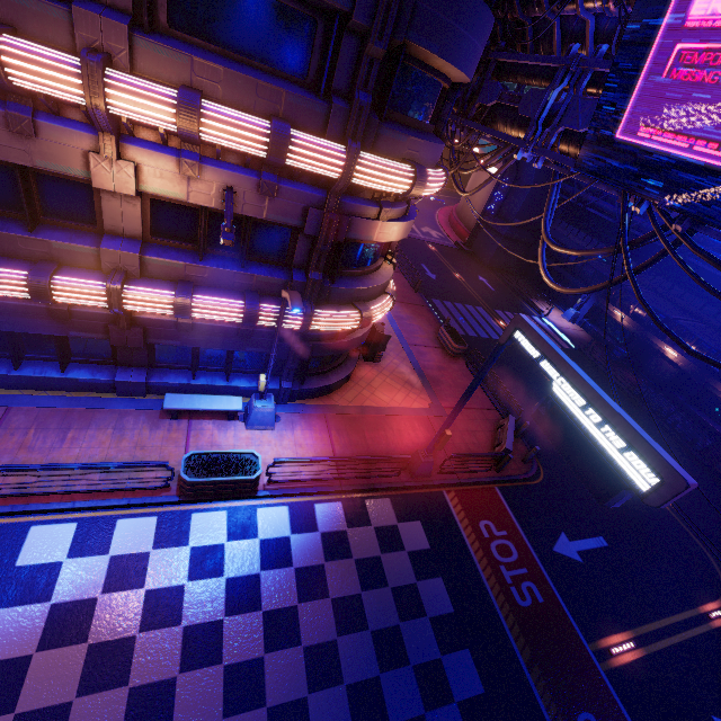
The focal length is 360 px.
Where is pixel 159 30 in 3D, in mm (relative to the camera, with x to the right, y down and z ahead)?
(-4166, -6827, 7469)

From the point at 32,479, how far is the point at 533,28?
21.3m

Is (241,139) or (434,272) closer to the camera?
(241,139)

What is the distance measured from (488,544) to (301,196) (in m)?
12.9

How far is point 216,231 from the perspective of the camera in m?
10.5

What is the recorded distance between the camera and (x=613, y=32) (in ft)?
33.0

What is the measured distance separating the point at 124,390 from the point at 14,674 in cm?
743

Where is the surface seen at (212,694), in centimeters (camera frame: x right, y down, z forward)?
(-318, 717, 774)

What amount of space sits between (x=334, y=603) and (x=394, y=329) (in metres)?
15.1

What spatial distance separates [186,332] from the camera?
1160 centimetres

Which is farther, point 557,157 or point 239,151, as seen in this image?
point 557,157

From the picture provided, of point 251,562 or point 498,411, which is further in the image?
point 498,411

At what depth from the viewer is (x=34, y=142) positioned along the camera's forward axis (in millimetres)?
7715

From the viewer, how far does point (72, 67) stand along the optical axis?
6566 mm

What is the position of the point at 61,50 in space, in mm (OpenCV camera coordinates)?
(-5688, -5902, 6855)

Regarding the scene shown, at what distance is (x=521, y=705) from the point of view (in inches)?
368

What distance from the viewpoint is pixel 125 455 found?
10898 millimetres

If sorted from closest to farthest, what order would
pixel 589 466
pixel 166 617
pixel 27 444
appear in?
pixel 589 466 < pixel 166 617 < pixel 27 444

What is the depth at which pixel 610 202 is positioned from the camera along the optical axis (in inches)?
1230

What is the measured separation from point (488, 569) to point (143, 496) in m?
11.0

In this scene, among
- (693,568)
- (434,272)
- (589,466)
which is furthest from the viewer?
(434,272)

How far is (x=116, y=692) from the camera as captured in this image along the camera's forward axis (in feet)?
24.1

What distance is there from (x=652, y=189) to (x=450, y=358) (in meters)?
14.1
